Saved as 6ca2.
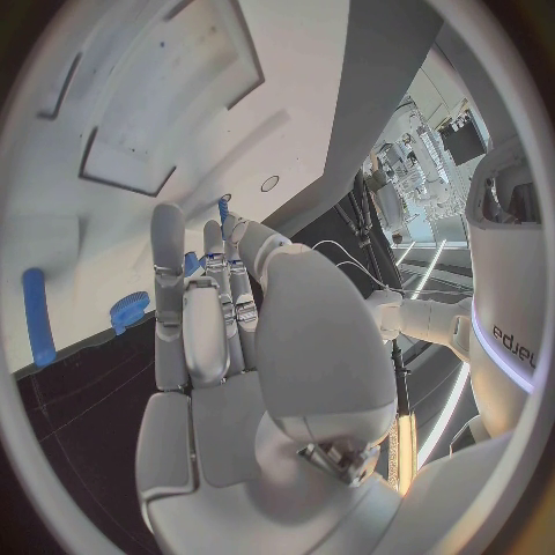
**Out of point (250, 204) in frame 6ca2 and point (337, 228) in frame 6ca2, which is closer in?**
Point (250, 204) in frame 6ca2

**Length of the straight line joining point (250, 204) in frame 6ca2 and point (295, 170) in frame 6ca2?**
6.4 centimetres

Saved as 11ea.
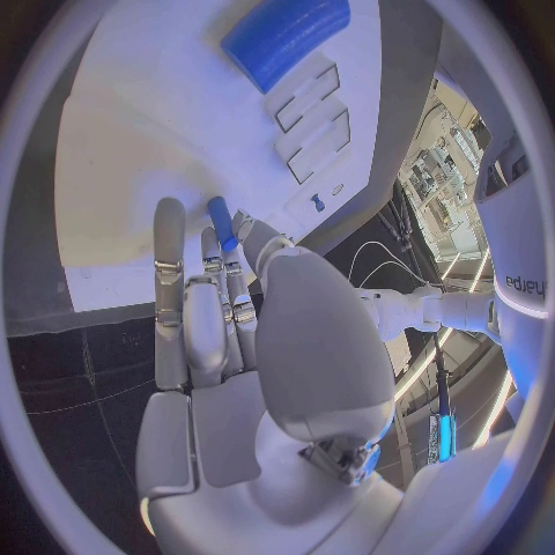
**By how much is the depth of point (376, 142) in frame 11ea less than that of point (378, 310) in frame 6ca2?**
21.2 centimetres

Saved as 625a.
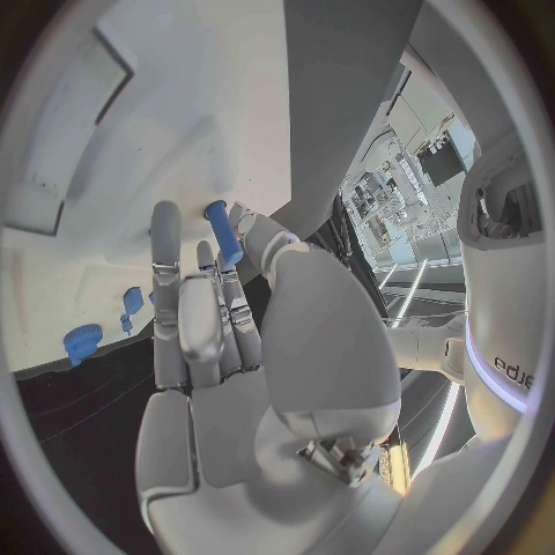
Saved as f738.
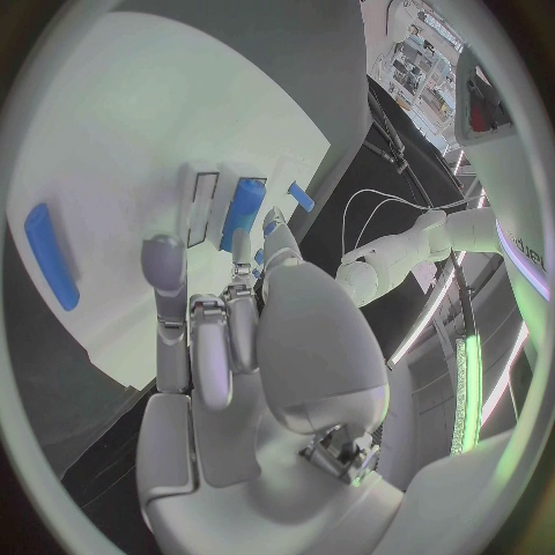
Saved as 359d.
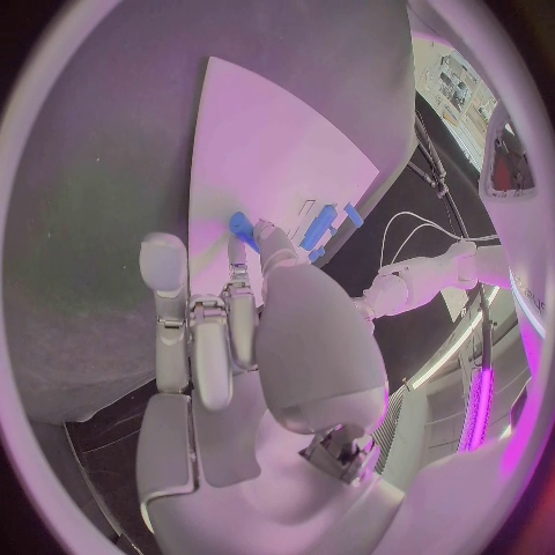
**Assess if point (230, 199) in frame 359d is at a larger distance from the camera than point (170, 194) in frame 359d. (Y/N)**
Y

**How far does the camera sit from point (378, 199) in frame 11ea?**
44.3 centimetres

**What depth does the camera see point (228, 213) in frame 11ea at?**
12.4 centimetres

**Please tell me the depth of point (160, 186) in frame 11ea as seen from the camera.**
9.2 centimetres

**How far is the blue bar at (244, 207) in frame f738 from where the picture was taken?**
12.5 centimetres

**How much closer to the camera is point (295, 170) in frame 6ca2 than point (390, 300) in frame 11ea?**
15.2 centimetres

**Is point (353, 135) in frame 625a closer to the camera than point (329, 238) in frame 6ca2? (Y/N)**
Y

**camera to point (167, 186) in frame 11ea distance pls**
9.6 centimetres

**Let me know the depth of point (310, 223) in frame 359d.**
19.6 centimetres

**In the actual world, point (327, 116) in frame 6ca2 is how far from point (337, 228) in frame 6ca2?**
59.1 centimetres

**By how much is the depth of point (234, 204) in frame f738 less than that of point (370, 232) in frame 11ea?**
52.4 centimetres

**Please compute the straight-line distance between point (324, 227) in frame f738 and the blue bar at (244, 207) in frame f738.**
64.8 centimetres

